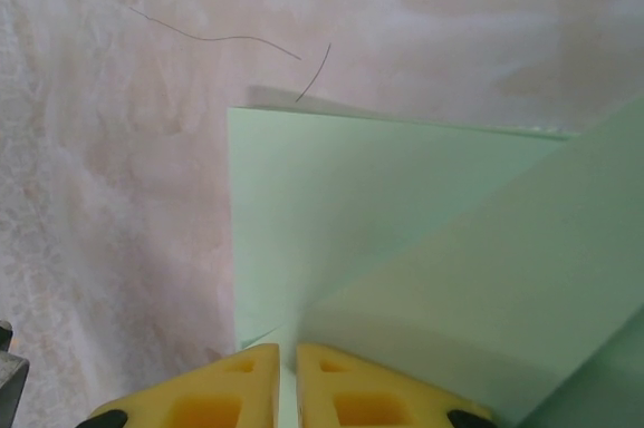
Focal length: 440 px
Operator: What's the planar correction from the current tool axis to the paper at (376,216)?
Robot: 1.5 cm right / 3.6 cm up.
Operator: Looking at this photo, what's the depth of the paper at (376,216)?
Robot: Approximately 7.7 cm.
